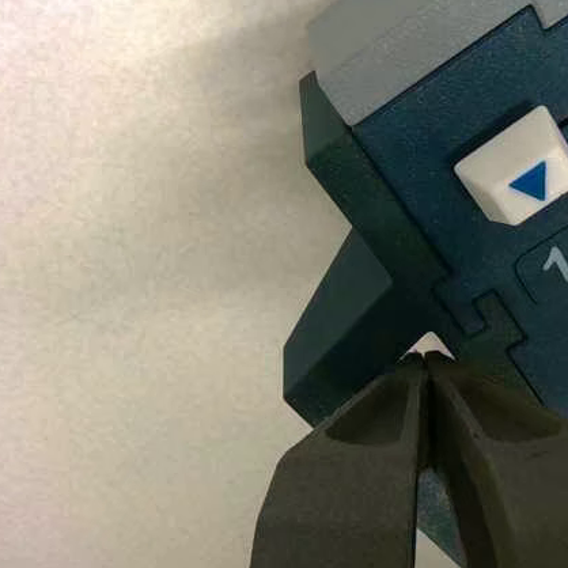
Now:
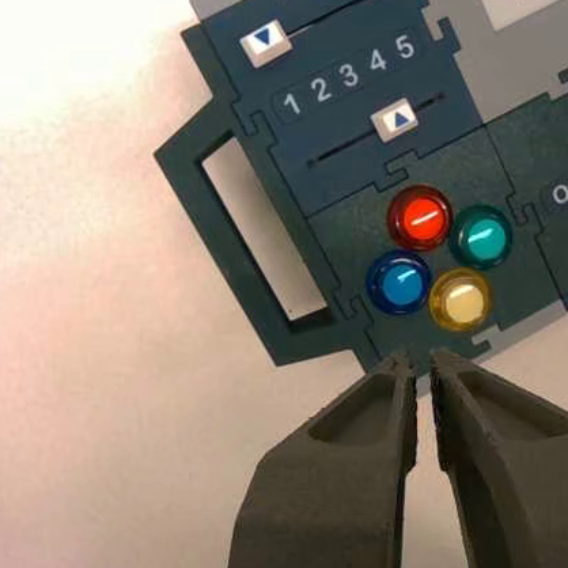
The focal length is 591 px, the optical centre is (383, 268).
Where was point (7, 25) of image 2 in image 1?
out of view
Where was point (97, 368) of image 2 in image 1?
[117, 444]
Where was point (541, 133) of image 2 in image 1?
out of view
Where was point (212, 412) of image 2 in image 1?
hidden
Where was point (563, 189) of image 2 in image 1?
out of view
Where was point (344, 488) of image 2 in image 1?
on the gripper
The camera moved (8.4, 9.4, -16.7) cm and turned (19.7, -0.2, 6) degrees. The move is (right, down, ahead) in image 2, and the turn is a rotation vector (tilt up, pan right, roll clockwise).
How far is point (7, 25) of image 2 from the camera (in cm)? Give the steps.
In image 1: out of view, so can't triangulate
Estimated depth ≈ 32.4 cm
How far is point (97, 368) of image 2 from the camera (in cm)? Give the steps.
In image 1: (117, 444)
Lens distortion: small
Corrected for the turn = (117, 444) rotated by (-19.7, 0.2, -6) degrees = (103, 736)
Disparity in y = 736 − 368 = 368 px
Pixels from centre = 736 − 268 = 468 px
Depth = (focal length × move down − pixels from centre × move ahead) ÷ disparity = (591 × 9.4 − 468 × (-16.7)) ÷ 368 = (5555.4 − (-7815.6)) ÷ 368 = 13371 ÷ 368 = 36.3 cm
